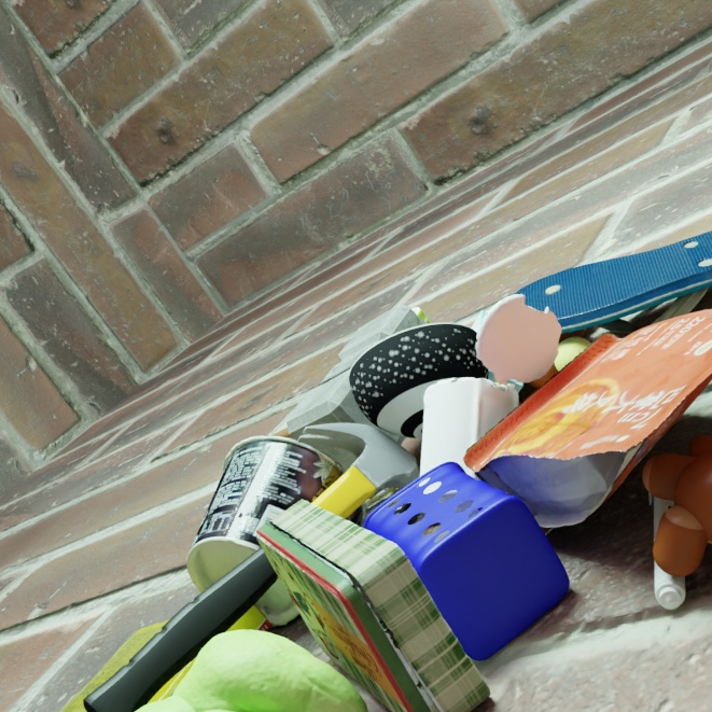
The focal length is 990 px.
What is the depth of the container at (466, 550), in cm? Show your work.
Opposite edges: (415, 478), (533, 625)
Real size across the line of sight ≈ 12.3 cm
Size in pixels = √((533 − 415)² + (625 − 478)²) = 189 px
Depth = focal length × real size / size in pixels = 990 × 12.3 / 189 = 64.4 cm
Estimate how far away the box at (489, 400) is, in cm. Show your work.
Opposite edges: (536, 309), (421, 474)
Real size across the line of sight ≈ 15.1 cm
Size in pixels = √((536 − 421)² + (474 − 309)²) = 201 px
Depth = focal length × real size / size in pixels = 990 × 15.1 / 201 = 74.4 cm
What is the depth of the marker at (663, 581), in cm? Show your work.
Opposite edges: (668, 500), (670, 611)
Real size across the line of sight ≈ 6.6 cm
Size in pixels = √((670 − 668)² + (611 − 500)²) = 111 px
Depth = focal length × real size / size in pixels = 990 × 6.6 / 111 = 58.9 cm
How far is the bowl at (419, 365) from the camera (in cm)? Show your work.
Opposite edges: (371, 423), (475, 330)
Real size across the line of sight ≈ 11.8 cm
Size in pixels = √((475 − 371)² + (423 − 330)²) = 140 px
Depth = focal length × real size / size in pixels = 990 × 11.8 / 140 = 83.4 cm
